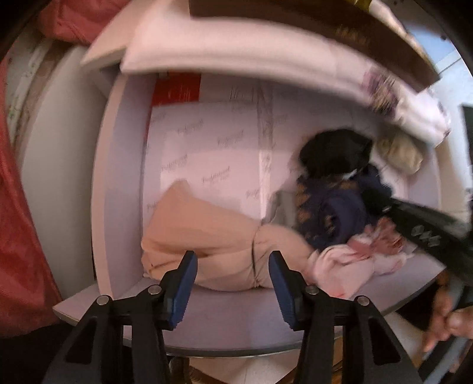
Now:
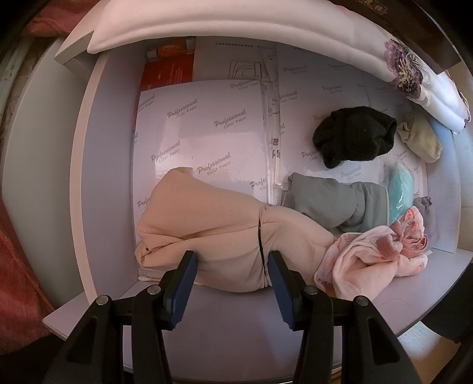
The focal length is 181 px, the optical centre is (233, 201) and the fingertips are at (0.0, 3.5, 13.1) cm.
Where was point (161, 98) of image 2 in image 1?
[171, 115]
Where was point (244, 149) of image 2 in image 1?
[241, 165]
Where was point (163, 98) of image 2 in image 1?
[173, 115]
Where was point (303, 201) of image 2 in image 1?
[291, 215]
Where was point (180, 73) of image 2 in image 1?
[188, 93]
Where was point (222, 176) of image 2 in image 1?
[222, 187]
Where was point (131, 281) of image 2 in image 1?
[136, 278]
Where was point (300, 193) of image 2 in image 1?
[288, 208]
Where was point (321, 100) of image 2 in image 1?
[308, 121]
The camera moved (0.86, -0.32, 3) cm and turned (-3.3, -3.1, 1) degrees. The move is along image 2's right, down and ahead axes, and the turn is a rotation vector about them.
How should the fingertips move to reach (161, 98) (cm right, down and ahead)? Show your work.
Same point in image 1: (171, 115)
Lens distortion: too large to triangulate
Estimated depth ≈ 15.1 cm
Right of the camera ≈ -7.4 cm
Down from the camera ≈ -10.5 cm
From the fingertips = (right, down, depth) - fingertips = (-7.4, -10.5, 15.1) - (0.0, 3.5, 13.1) = (-7.4, -14.0, 2.0) cm
Is that point where the fingertips would close? no
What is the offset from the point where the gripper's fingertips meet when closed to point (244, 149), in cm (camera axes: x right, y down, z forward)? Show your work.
Same point in image 1: (241, 165)
Lens distortion: small
With the camera's turn undone = (241, 165) rotated by (3.3, 3.1, -1) degrees = (250, 154)
Disparity in x = 250 - 244 = 6 px, too small to triangulate
Estimated depth ≈ 15.3 cm
Right of the camera = (x - centre x) * depth / focal length = (244 - 233) * 15.3 / 181 = 0.9 cm
Down from the camera = (y - centre y) * depth / focal length = (149 - 201) * 15.3 / 181 = -4.4 cm
From the fingertips = (right, down, depth) - fingertips = (0.9, -4.4, 15.3) - (0.0, 3.5, 13.1) = (0.9, -7.9, 2.2) cm
Is that point where the fingertips would close? no
